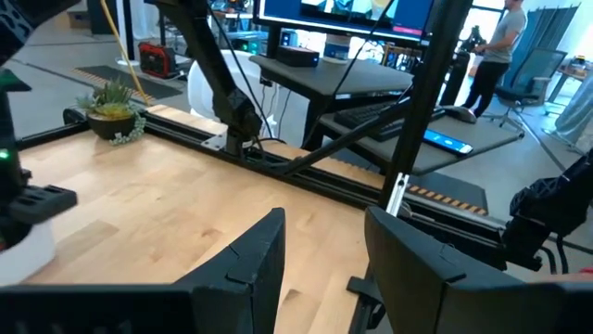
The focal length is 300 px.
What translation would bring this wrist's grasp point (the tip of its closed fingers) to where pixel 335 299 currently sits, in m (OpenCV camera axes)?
(0.042, 0.164, 0.314)

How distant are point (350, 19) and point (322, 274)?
95.6 centimetres

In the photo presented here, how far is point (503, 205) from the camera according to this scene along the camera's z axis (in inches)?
92.13

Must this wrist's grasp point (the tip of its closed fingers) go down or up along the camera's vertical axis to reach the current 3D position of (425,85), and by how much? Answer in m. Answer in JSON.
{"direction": "up", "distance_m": 0.153}

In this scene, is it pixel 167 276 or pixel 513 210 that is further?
pixel 513 210

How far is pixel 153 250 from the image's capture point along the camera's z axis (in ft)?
1.471

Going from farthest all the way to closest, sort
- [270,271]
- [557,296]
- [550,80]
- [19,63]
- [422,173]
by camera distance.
[550,80], [19,63], [422,173], [270,271], [557,296]

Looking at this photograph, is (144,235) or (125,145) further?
(125,145)

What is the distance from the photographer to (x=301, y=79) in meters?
0.940

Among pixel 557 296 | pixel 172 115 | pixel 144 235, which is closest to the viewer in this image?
pixel 557 296

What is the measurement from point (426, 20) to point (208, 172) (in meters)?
1.047

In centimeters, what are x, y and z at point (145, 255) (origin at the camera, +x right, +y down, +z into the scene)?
(-22.4, 12.5, 43.6)

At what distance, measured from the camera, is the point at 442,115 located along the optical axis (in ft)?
3.428

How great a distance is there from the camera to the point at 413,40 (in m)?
1.202

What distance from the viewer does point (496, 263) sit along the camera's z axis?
1.808 ft

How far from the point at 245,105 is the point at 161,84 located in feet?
11.732

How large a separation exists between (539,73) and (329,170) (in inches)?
181.77

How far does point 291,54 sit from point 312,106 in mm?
261

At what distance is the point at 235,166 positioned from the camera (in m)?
0.697

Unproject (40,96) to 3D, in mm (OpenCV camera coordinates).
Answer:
(-2477, -706, 2839)

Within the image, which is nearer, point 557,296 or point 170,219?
point 557,296

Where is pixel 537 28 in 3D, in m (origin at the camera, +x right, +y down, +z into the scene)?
(3.236, -1.918, 4.022)

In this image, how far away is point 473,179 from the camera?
2.685 metres

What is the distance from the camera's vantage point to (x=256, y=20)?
3.110 ft

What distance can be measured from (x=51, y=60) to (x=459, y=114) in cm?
462.2

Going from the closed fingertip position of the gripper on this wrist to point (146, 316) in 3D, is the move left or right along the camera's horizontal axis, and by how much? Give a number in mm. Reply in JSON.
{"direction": "left", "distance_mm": 28}

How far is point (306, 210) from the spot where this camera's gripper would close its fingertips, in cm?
48.6
